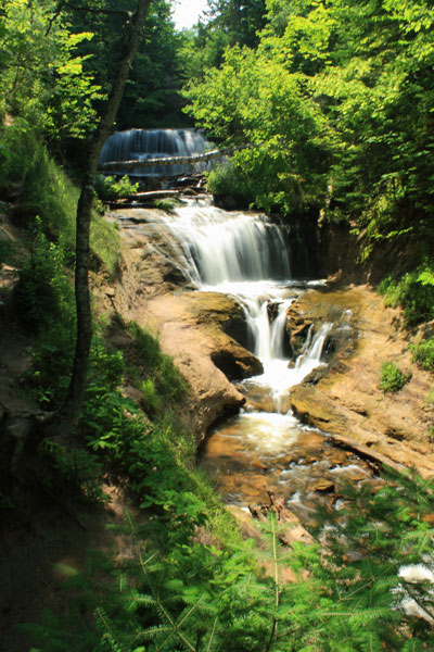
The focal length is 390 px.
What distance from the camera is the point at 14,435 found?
2773 millimetres

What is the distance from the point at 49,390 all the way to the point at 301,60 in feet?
67.6

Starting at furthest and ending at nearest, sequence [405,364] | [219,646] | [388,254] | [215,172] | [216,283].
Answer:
1. [215,172]
2. [216,283]
3. [388,254]
4. [405,364]
5. [219,646]

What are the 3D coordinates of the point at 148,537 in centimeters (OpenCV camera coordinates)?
(-40, 123, 226)

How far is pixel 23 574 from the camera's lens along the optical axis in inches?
98.1

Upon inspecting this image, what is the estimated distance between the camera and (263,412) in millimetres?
8055

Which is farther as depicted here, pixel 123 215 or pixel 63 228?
pixel 123 215

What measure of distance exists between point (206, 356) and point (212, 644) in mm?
6653

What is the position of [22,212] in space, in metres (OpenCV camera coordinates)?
(-3.26, -1.90, 6.47)

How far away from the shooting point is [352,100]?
377 inches

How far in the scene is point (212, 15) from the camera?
33.8 metres

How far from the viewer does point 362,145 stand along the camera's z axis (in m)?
10.2

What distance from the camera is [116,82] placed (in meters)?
2.90

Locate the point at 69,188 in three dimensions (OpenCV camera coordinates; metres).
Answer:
(-3.19, -2.98, 8.40)

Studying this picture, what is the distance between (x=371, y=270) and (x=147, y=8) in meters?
9.23

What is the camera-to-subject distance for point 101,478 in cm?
356

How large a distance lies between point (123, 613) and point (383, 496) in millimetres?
1901

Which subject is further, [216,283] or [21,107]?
[216,283]

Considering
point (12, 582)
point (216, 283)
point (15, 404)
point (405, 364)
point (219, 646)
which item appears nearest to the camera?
point (219, 646)

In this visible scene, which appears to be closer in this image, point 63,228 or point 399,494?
point 399,494

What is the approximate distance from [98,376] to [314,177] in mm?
11505

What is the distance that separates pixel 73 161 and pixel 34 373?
12.6 m

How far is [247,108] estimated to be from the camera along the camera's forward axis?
15.1m
